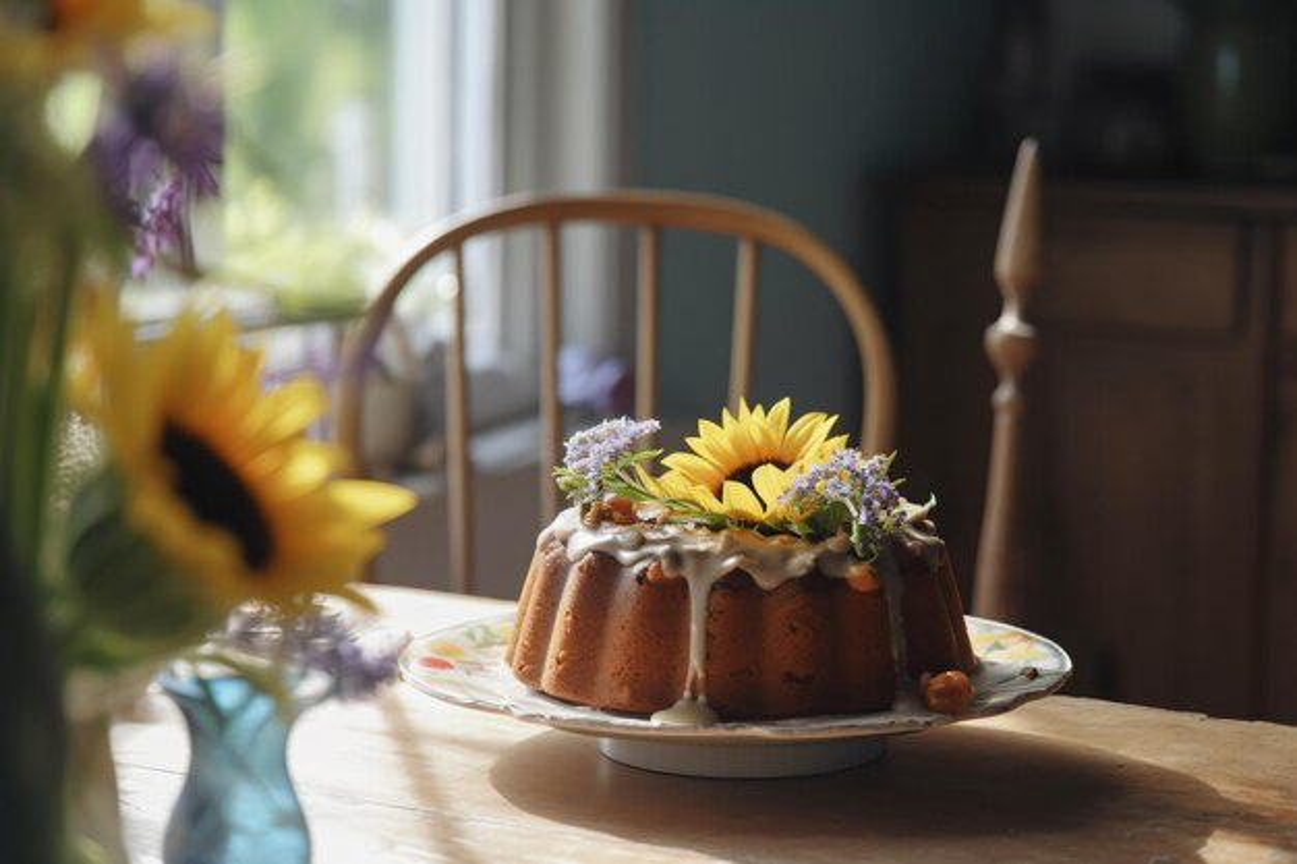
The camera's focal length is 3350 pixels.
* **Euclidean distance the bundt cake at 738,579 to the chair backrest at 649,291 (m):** 0.81
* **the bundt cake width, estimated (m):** 0.21
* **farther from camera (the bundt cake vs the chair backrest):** chair backrest
